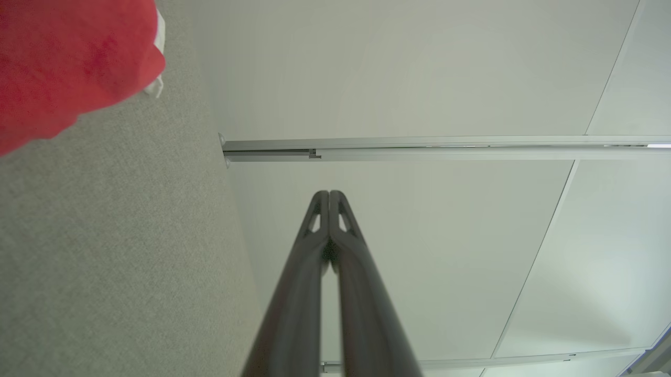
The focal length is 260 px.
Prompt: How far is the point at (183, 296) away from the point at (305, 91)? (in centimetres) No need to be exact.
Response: roughly 53 cm

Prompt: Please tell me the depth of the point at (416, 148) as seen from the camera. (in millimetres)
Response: roughly 713 mm

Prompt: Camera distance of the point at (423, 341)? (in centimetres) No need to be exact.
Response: roughly 106 cm

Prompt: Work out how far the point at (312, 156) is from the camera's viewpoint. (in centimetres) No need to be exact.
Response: roughly 73 cm

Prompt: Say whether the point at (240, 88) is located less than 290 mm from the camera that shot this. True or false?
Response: false

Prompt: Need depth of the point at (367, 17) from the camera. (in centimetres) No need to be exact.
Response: roughly 58 cm

